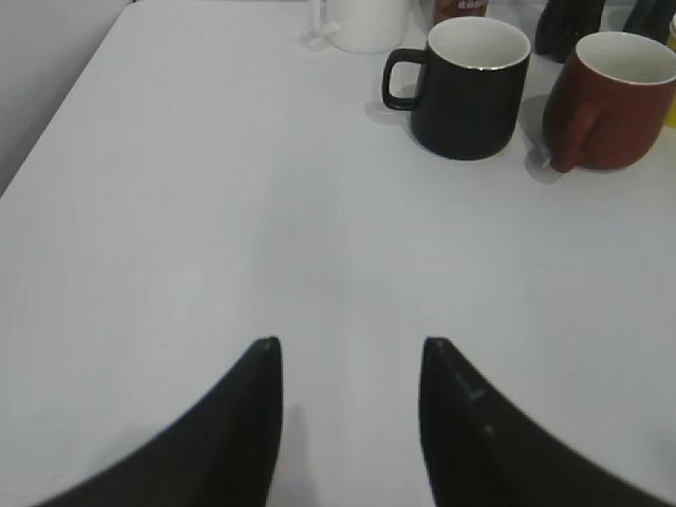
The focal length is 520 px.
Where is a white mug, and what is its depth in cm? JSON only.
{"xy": [362, 26], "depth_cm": 53.5}
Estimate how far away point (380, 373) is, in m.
0.307
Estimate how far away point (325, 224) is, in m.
0.388
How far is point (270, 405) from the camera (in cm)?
10.5
